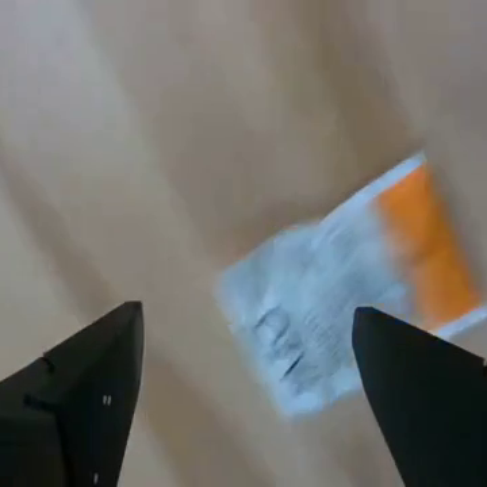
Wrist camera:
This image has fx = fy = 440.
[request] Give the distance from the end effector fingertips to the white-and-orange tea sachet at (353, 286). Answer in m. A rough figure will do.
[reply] 0.06 meters
